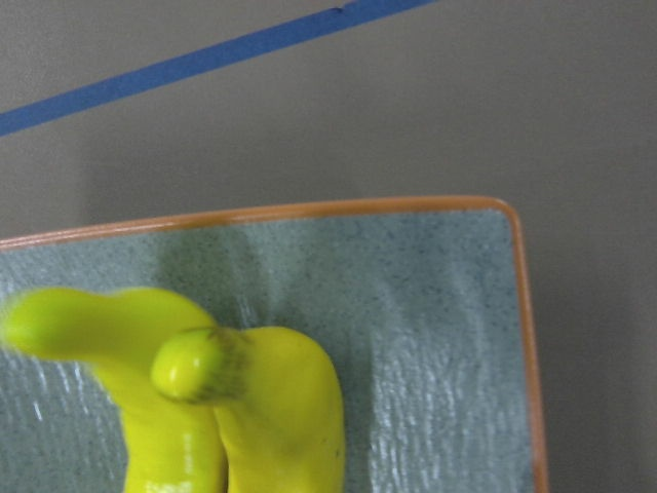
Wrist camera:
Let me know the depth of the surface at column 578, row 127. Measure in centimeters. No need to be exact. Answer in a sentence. The surface at column 578, row 127 appears at a camera distance of 19 centimeters.
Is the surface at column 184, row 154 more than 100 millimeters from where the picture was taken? Yes
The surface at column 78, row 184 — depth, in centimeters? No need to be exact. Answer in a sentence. From where the picture was taken, the surface at column 78, row 184 is about 22 centimeters away.
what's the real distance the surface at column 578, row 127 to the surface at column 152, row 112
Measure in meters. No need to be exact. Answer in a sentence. Going straight from the surface at column 578, row 127 to the surface at column 152, row 112 covers 0.18 meters.
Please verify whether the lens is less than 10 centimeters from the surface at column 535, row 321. No
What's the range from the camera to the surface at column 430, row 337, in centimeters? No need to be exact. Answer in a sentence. The surface at column 430, row 337 is at a depth of 15 centimeters.
